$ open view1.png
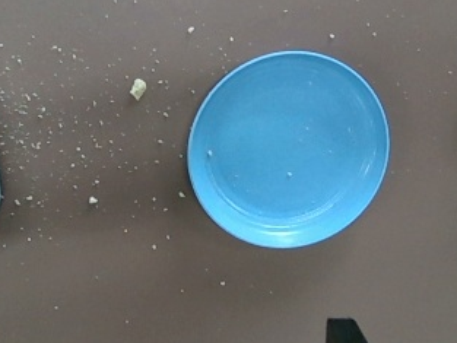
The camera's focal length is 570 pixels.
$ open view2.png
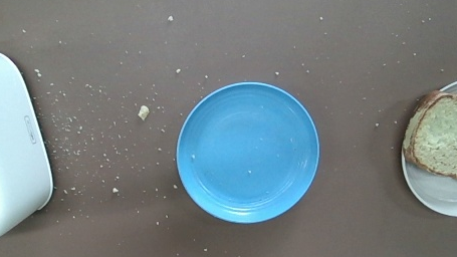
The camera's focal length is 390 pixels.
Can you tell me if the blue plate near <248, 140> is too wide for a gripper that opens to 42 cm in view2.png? no
